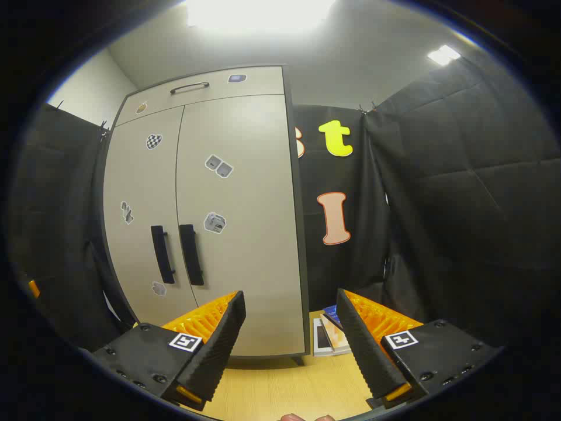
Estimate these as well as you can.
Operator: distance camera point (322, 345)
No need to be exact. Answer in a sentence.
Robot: The estimated depth of point (322, 345) from the camera is 511 mm.
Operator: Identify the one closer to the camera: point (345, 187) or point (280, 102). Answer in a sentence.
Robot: Looking at point (345, 187) and point (280, 102), what sits nearer the lens is point (280, 102).
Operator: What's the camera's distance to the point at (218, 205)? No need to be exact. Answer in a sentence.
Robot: The distance from the camera to the point at (218, 205) comes out to 370 mm.
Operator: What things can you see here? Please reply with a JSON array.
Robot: ["pale cabinet", "black handles", "stickers", "black curtains", "decorative letters", "gripper fingers", "ceiling lights", "books or boxes", "light wood-colored surface"]
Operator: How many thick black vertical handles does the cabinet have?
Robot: It has two thick black vertical handles.
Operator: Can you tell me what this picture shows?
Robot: A wide-angle view from a gripper with black and orange fingers shows a tall pale cabinet with stickers on it, surrounded by black curtains with colorful letters hanging on them.
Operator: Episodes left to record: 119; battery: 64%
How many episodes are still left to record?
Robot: 119 episodes
